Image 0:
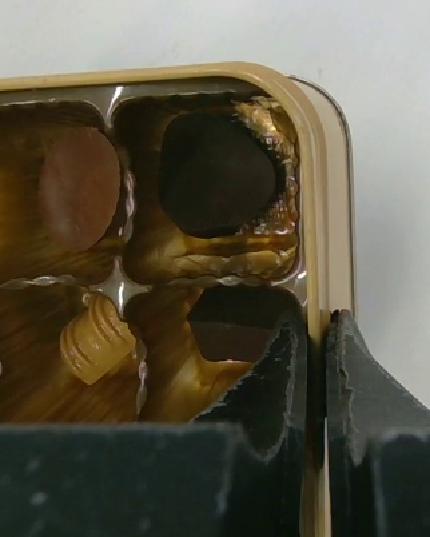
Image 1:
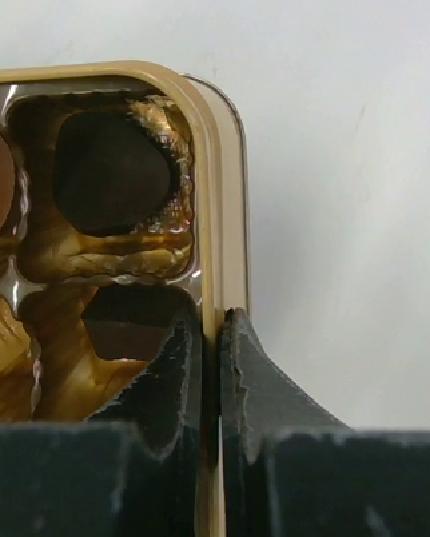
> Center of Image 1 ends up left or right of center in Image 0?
Right.
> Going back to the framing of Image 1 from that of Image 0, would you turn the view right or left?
Right.
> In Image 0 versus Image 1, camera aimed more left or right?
Left.
